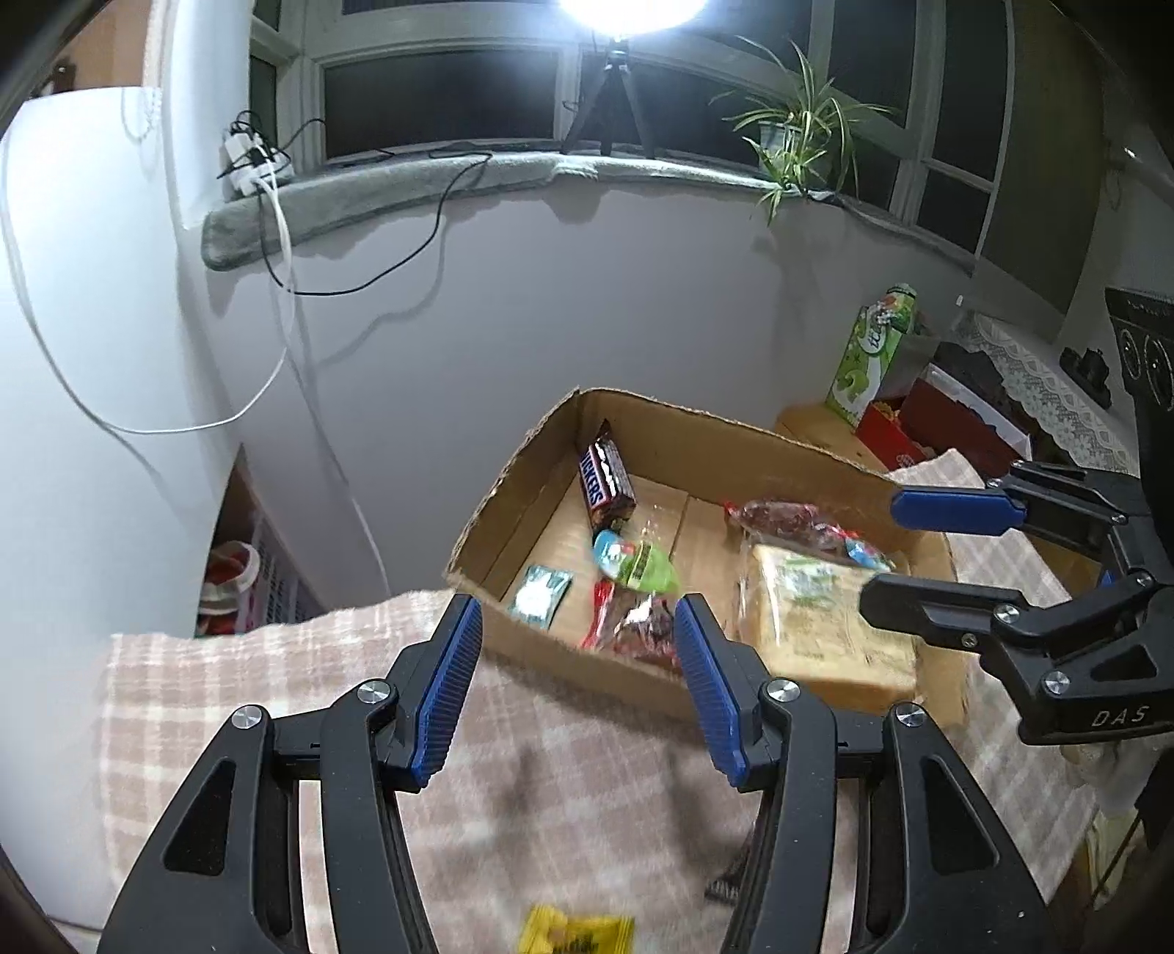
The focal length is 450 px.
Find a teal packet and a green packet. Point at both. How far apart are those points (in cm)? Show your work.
Teal packet: pixel (541, 595), depth ≈ 23.7 cm
Green packet: pixel (643, 564), depth ≈ 23.7 cm
Difference in the image plane ≈ 5.7 cm
Depth difference = 23.7 - 23.7 = 0.0 cm
Straight-line distance = √(difference in the image plane² + depth difference²) = √(5.7² + 0.0²) = 5.7 cm
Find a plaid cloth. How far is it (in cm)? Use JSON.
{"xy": [294, 697], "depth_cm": 18.6}
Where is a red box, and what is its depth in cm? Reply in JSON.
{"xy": [891, 435], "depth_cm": 73.3}
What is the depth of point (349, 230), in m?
0.405
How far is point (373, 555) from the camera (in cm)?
75.8
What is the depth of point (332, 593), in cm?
78.6
